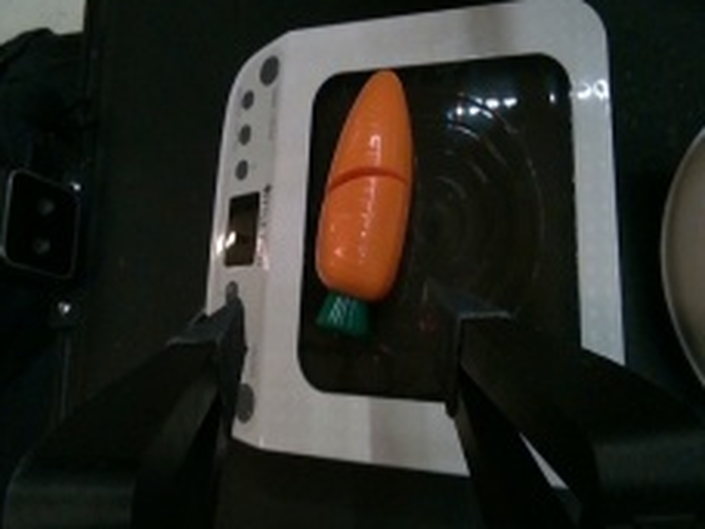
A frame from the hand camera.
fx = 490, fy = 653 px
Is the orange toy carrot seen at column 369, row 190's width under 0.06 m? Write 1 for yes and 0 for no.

1

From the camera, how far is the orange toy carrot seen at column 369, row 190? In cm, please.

20.0 cm or so.

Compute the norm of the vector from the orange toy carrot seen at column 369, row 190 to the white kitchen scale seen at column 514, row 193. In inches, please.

Roughly 2.5 in.

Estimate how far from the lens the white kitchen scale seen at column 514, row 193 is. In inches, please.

Depth: 8.2 in.

